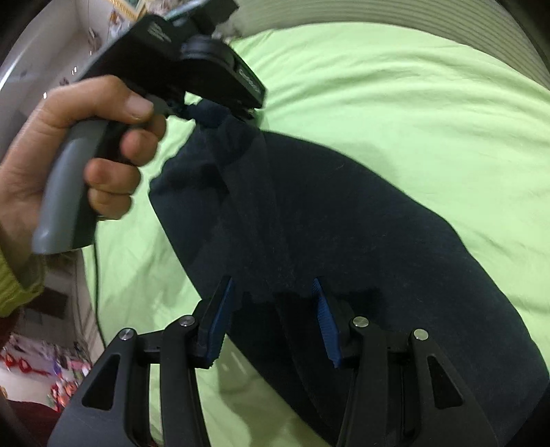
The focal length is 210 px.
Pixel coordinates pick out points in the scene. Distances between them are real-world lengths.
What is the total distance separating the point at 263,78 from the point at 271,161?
17.6cm

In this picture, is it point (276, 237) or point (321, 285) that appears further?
point (276, 237)

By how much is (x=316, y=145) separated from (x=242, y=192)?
0.08 m

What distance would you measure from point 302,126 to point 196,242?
16.1 cm

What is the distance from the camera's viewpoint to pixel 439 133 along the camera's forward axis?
0.14 meters

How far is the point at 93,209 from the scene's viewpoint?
0.10 m

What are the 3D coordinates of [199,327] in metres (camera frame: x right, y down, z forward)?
(-0.030, 0.040, 0.074)

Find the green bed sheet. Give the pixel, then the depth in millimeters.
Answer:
(395, 96), 171 millimeters

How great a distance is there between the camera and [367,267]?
0.13m

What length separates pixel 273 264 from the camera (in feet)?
0.52

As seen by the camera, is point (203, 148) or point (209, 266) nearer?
point (209, 266)

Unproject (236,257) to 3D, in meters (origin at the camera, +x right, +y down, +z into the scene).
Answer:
(-0.032, 0.024, 0.173)

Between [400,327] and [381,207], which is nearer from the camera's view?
[400,327]

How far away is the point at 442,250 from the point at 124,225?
0.40 metres

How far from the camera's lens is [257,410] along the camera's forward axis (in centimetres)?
11.3

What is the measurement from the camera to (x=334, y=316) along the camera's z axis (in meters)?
0.08

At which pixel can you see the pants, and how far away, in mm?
(326, 223), 155 mm

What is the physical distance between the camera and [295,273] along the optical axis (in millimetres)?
151

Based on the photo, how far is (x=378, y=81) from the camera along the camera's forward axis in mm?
185
